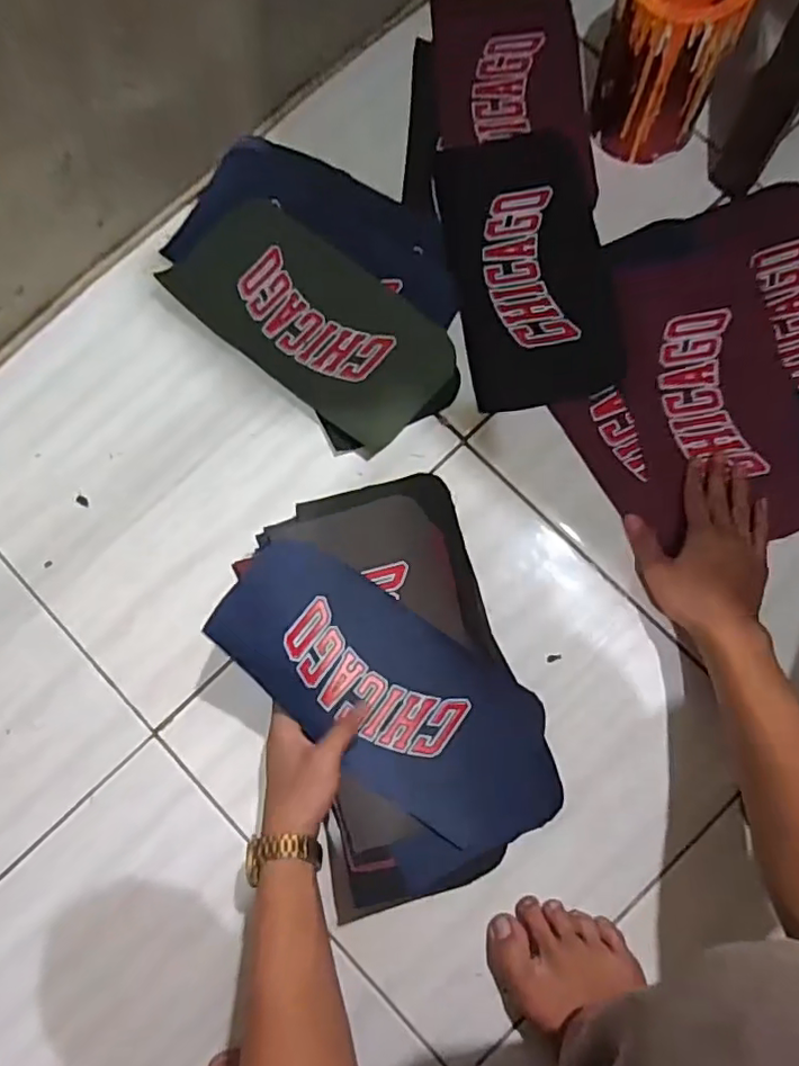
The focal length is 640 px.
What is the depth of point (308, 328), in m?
0.63
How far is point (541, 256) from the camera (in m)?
0.63
